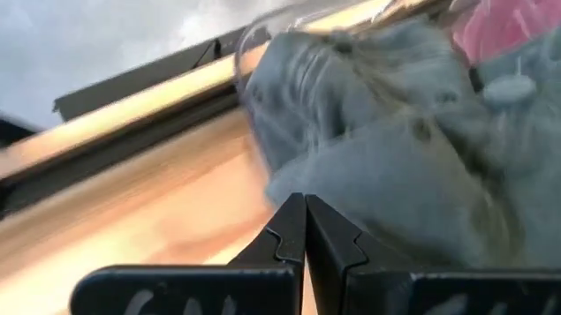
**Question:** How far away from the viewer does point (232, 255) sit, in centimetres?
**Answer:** Roughly 22.5 centimetres.

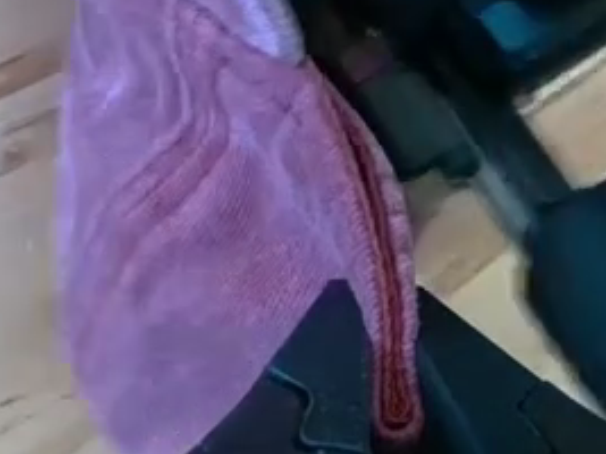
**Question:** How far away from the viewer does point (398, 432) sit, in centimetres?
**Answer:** Roughly 8.0 centimetres.

